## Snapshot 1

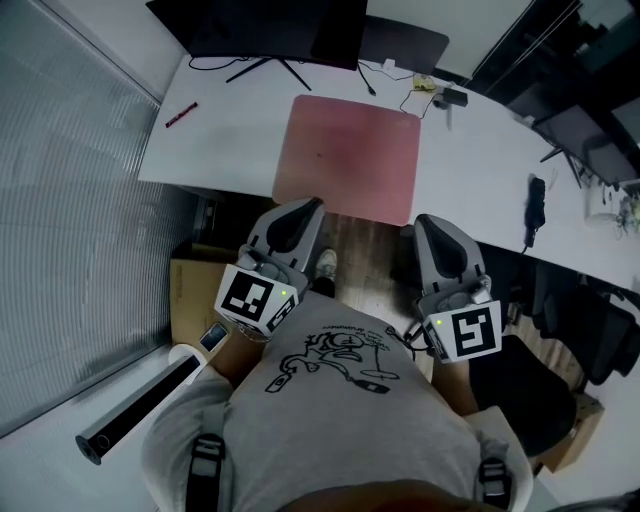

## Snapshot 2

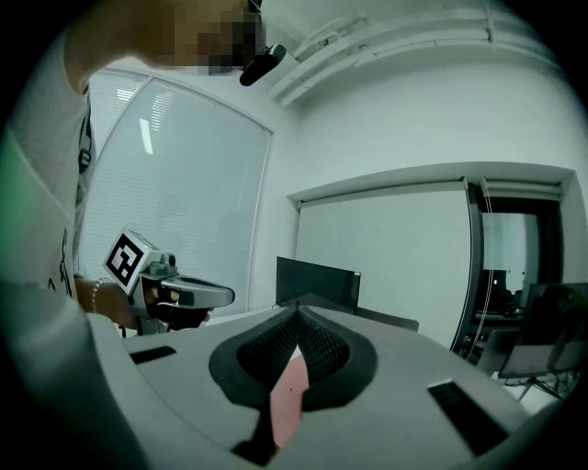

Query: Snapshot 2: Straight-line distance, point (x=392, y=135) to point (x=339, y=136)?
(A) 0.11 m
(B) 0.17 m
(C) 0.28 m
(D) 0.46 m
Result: D
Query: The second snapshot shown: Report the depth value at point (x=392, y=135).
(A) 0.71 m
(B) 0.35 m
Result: A
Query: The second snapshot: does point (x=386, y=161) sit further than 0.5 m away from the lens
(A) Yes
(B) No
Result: A
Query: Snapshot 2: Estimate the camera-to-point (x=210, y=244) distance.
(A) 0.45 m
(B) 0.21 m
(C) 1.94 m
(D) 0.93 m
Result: D
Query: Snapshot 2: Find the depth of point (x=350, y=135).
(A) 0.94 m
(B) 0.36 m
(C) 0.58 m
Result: A
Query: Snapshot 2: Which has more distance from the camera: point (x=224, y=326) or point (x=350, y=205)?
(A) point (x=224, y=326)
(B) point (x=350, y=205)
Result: B
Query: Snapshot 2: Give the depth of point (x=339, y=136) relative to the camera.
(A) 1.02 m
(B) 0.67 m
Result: A
